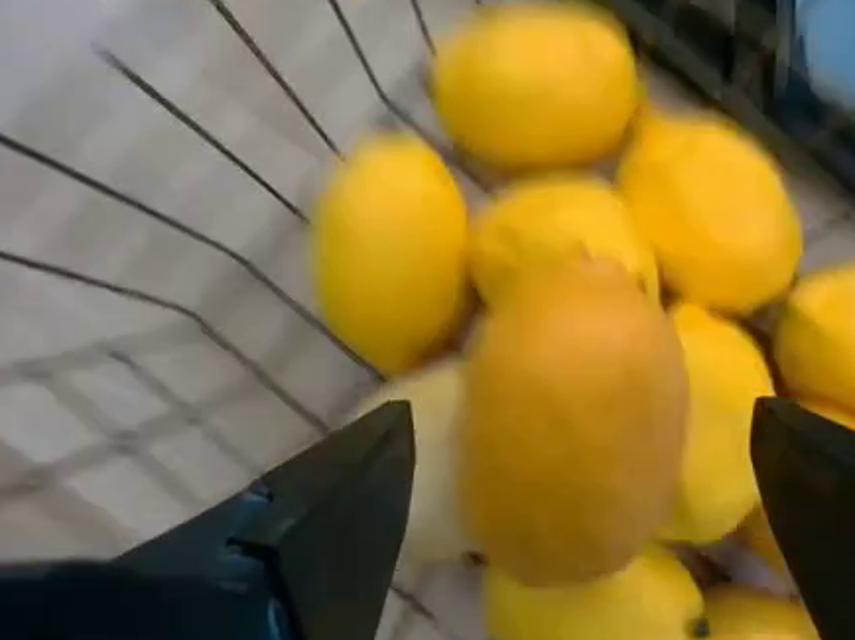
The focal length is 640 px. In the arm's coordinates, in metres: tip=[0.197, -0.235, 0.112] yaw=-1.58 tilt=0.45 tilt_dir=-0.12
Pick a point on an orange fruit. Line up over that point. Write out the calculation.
Orange fruit: pixel (572, 416)
Spot straight below the gripper: (567, 429)
Error right in the image ≈ 0.001 m
Error up in the image ≈ 0.002 m
Image right, in the arm's axes = (cos(yaw), sin(yaw)) = (cos(-1.58), sin(-1.58)) = (-0.009, -1.000)
Image up, in the arm's axes = (-sin(yaw), cos(yaw)) = (1.000, -0.009)
Move = error right × image right + error up × image up = 0.001 × (-0.009, -1.000) + 0.002 × (1.000, -0.009) = (0.002, -0.001) m
Goal = tip + move = (0.197, -0.235) + (0.002, -0.001) = (0.199, -0.236) m
Distance to move = √(0.002² + (-0.001)²) = 0.002 m
Lined up before the move (within 0.02 m)? 0.002 < 0.02, so yes
